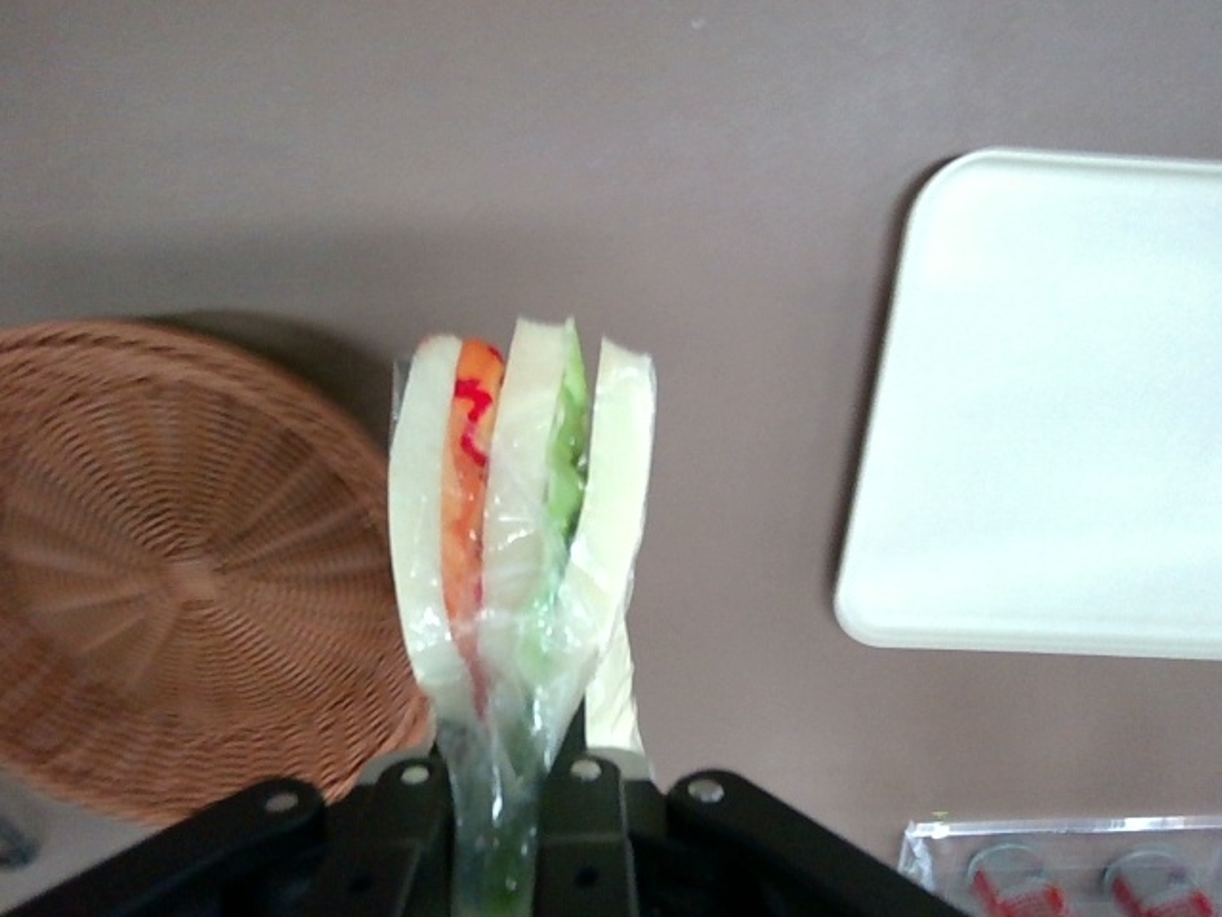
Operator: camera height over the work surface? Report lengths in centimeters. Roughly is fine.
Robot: Around 37 cm
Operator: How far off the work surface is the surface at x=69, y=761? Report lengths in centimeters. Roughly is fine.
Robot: Around 5 cm
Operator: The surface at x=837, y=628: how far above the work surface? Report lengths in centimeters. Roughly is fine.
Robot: Around 0 cm
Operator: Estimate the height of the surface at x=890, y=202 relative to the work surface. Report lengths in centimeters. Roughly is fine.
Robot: Around 0 cm
